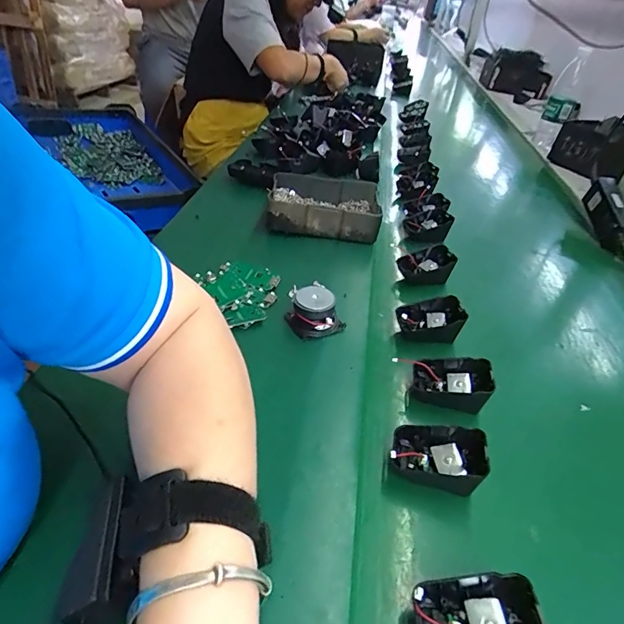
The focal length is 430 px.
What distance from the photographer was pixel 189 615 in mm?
182

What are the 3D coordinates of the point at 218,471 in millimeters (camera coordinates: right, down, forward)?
(-48, 82, 223)

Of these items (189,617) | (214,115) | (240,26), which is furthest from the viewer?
(214,115)

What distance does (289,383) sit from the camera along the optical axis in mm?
407

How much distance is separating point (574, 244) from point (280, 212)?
1.862 ft

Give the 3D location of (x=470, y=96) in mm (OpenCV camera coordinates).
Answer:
(647, -881, 1765)

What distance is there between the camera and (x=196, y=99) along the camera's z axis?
1350mm

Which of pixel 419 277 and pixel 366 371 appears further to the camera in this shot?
pixel 419 277

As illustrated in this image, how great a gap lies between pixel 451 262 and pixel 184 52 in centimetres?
175.5

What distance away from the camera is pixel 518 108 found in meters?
1.613

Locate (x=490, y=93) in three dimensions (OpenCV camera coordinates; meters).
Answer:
(0.706, -0.862, 1.703)

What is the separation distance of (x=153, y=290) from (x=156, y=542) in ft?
0.436

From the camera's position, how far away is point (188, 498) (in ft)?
0.698

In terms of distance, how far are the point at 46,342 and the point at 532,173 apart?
1.130 metres

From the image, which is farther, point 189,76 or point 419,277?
point 189,76

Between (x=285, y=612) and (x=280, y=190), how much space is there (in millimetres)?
560

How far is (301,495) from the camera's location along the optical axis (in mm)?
310

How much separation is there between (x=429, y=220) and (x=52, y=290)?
546 mm

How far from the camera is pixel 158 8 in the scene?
1831 mm

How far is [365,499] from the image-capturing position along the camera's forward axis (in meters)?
0.321

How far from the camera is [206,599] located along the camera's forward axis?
0.614 ft

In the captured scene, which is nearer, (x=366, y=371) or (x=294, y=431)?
(x=294, y=431)

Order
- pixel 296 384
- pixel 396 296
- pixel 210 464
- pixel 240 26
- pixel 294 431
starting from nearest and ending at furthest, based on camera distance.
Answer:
1. pixel 210 464
2. pixel 294 431
3. pixel 296 384
4. pixel 396 296
5. pixel 240 26
